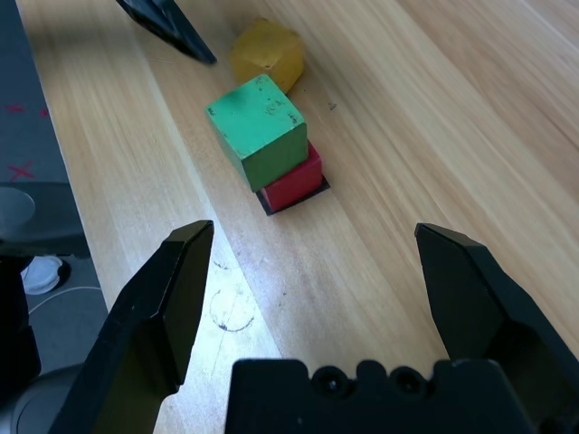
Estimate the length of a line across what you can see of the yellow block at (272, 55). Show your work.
Actual size ≈ 5.7 cm
Opposite edges: (232, 47), (304, 62)
Size in pixels = √((304 − 232)² + (62 − 47)²) = 74 px
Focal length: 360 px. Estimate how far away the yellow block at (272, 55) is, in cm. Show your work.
Depth = focal length × actual size ÷ size in pixels = 360 × 5.7 ÷ 74 = 27.7 cm
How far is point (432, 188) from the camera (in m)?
0.246
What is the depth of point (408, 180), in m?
0.251
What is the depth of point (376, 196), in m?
0.248
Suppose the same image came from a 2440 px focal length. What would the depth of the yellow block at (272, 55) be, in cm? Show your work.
Depth = focal length × actual size ÷ size in pixels = 2440 × 5.7 ÷ 74 = 187.9 cm
